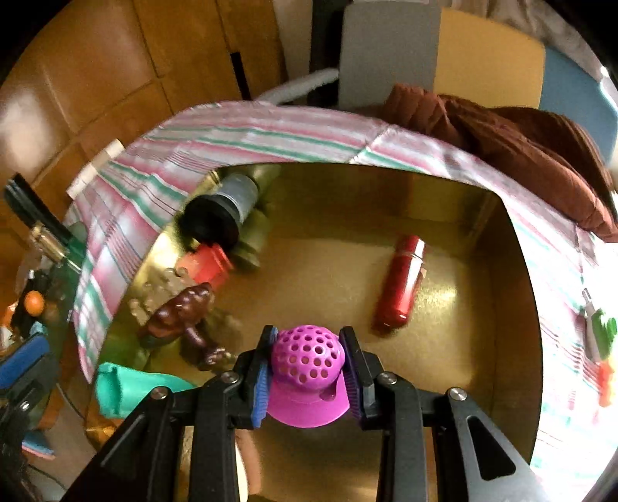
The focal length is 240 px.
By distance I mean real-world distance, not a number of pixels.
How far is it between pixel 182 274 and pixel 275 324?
0.077 metres

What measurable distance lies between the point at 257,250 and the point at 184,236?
2.77 inches

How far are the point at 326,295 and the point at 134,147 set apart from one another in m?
0.745

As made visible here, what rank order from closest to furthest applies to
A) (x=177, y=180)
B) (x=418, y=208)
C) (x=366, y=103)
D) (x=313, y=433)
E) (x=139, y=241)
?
(x=313, y=433)
(x=418, y=208)
(x=139, y=241)
(x=177, y=180)
(x=366, y=103)

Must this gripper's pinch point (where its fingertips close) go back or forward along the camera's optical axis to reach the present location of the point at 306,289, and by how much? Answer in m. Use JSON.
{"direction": "forward", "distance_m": 0.058}

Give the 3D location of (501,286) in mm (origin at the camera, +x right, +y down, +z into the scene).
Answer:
(149, 13, 136)

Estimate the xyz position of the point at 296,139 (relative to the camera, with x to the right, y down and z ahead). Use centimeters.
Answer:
(-1.6, -19.8, 32.2)

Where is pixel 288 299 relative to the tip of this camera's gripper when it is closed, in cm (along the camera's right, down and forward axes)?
(-1.6, -1.4, 5.5)

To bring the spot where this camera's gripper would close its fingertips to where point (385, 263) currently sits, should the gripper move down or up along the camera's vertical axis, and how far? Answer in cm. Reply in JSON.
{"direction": "up", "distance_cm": 4.2}

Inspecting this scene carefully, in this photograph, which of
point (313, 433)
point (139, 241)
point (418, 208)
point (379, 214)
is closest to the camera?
point (313, 433)

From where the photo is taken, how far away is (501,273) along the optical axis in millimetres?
139

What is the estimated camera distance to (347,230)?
212 mm

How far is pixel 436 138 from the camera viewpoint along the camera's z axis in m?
0.295

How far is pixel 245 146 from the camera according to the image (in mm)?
335

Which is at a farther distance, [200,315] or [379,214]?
[379,214]

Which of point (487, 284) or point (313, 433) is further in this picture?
point (487, 284)

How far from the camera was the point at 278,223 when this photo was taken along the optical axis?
230 mm

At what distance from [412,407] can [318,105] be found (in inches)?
43.44

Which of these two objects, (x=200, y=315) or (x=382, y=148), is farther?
(x=382, y=148)

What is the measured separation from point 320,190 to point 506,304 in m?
0.187

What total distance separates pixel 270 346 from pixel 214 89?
1156 mm

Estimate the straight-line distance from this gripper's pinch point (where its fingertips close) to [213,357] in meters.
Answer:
0.065

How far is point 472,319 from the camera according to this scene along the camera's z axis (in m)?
0.150

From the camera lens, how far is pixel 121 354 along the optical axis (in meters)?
0.135

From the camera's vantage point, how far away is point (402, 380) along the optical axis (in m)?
0.075

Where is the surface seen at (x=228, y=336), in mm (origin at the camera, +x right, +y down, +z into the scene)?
(-61, 52, 174)

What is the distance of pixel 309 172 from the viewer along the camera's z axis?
0.199m
